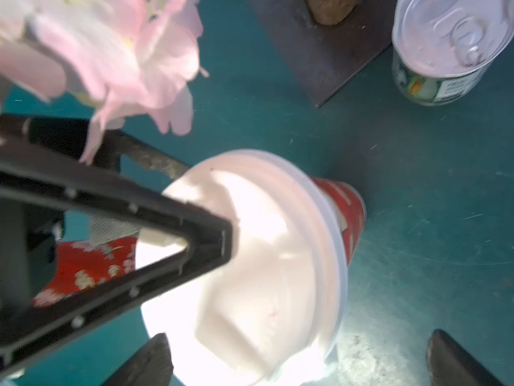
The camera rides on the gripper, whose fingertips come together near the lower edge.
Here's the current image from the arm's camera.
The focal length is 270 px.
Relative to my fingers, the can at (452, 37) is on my right.
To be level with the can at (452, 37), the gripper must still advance 148 mm.
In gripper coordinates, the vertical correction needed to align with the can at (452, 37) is 98 mm up.
